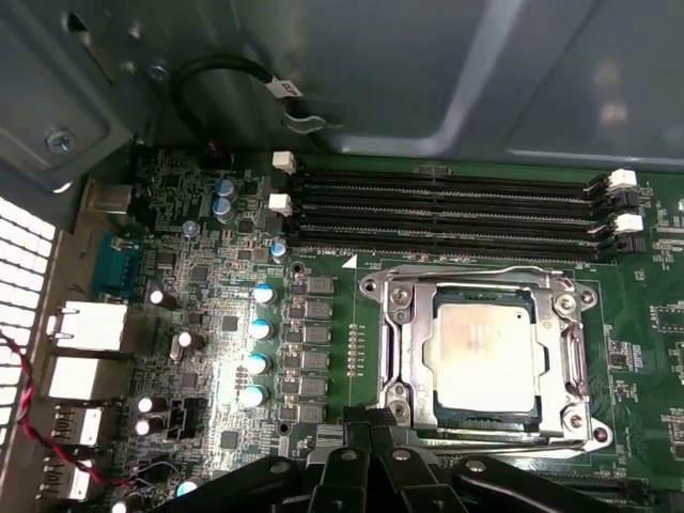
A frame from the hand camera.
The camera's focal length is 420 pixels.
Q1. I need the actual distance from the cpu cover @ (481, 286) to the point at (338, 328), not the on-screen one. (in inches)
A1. 2.5 inches

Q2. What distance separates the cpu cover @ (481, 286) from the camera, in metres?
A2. 0.180 metres

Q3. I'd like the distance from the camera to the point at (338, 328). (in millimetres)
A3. 179 millimetres

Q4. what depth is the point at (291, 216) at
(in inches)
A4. 7.1 inches

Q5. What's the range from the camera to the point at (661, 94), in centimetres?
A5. 15.2 centimetres

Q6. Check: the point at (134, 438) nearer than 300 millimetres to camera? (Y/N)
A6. Y

